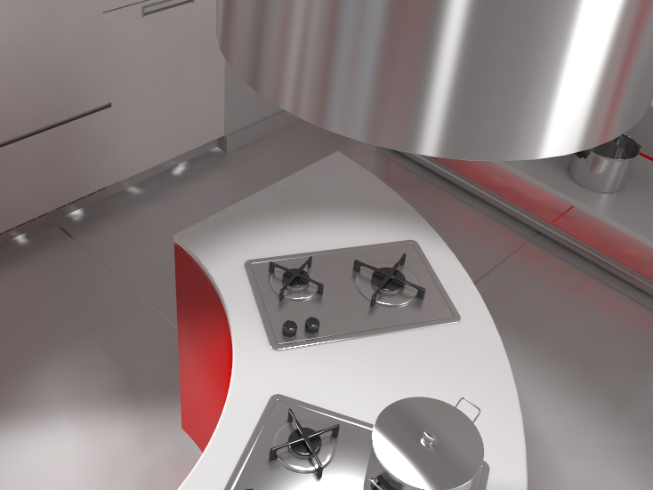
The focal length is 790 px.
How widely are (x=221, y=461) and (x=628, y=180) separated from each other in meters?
2.34

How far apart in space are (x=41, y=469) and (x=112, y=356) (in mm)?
486

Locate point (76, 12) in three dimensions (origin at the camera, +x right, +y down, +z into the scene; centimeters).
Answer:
(-90, -84, 285)

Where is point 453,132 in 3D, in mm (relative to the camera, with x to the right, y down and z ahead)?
(147, -131, 911)

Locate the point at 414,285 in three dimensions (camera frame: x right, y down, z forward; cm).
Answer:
(21, 9, 186)

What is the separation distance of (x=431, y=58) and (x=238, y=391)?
3.13ft

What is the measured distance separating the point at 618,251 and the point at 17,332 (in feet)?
8.30

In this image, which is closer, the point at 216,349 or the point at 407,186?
the point at 216,349

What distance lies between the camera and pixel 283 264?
192cm

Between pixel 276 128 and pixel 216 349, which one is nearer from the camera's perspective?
pixel 216 349

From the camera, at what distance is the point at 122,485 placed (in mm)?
2407

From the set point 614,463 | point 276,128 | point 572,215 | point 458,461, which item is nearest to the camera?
point 458,461

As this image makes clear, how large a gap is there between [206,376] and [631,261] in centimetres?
216

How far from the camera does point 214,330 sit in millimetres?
1957

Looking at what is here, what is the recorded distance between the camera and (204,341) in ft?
6.79

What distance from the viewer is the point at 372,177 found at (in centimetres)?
224

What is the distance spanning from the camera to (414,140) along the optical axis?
92cm

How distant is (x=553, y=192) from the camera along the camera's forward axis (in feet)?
10.2

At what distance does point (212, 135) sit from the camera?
12.2 feet

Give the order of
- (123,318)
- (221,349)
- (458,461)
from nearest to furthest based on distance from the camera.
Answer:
(458,461) < (221,349) < (123,318)

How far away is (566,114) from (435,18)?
0.68 feet

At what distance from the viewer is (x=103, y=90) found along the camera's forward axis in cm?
311

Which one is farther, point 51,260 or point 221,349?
point 51,260
